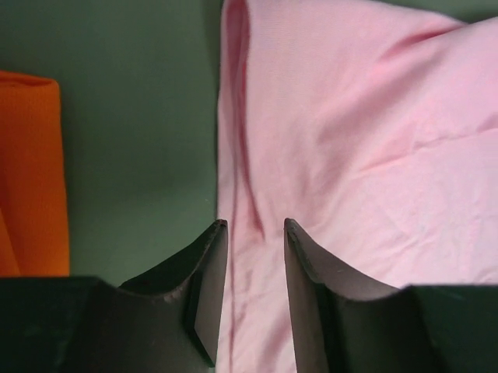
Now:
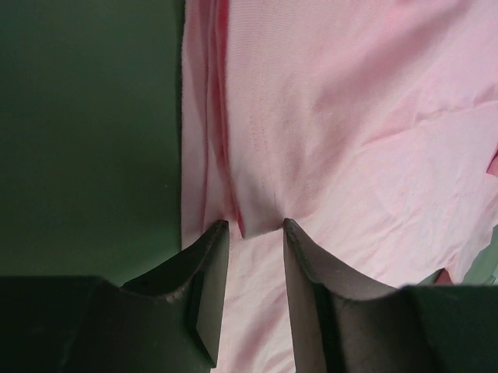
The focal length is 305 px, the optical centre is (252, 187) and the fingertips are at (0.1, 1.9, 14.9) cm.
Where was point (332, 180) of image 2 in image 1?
[333, 197]
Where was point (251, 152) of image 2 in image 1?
[267, 175]
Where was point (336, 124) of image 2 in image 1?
[335, 153]
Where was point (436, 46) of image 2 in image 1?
[416, 90]
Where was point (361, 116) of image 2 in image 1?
[355, 146]
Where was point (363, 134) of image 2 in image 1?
[359, 160]
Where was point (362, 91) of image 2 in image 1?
[355, 127]
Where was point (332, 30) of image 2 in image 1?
[327, 85]
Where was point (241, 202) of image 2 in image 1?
[261, 213]
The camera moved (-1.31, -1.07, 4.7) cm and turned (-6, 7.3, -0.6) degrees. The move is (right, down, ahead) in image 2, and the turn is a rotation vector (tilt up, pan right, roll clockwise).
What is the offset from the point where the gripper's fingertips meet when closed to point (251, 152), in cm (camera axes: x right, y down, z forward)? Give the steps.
Same point in image 1: (267, 175)
Lens distortion: small
Without the rotation = (267, 175) rotated by (6, -7.3, 0.6) degrees = (228, 143)
Parallax in x = 228 - 251 = -23 px
Pixels from centre = 228 - 252 = -24 px
Depth = (focal length * move right - pixels from centre * move ahead) / parallax = (305 * (-1.31) - (-24) * 4.7) / (-23) = (-399.55 - (-112.8)) / (-23) = -286.75 / (-23) = 12.5 cm
Right of the camera = (x - centre x) * depth / focal length = (251 - 252) * 12.5 / 305 = 0.0 cm
Down from the camera = (y - centre y) * depth / focal length = (152 - 187) * 12.5 / 305 = -1.4 cm
Offset = (right, down, depth) - fingertips = (0.0, -1.4, 12.5) - (0.1, 1.9, 14.9) = (-0.1, -3.3, -2.4) cm
Between the fingers? no
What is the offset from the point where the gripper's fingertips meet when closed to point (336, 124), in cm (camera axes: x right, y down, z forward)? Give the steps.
Same point in image 1: (335, 153)
Lens distortion: small
Without the rotation = (335, 153) rotated by (6, -7.3, 0.6) degrees = (296, 122)
Parallax in x = 296 - 336 = -40 px
Pixels from centre = 296 - 252 = 44 px
Depth = (focal length * move right - pixels from centre * move ahead) / parallax = (305 * (-1.31) - 44 * 4.7) / (-40) = (-399.55 - 206.8) / (-40) = -606.35 / (-40) = 15.2 cm
Right of the camera = (x - centre x) * depth / focal length = (336 - 252) * 15.2 / 305 = 4.2 cm
Down from the camera = (y - centre y) * depth / focal length = (124 - 187) * 15.2 / 305 = -3.1 cm
Offset = (right, down, depth) - fingertips = (4.2, -3.1, 15.2) - (0.1, 1.9, 14.9) = (4.1, -5.0, 0.3) cm
Between the fingers? no
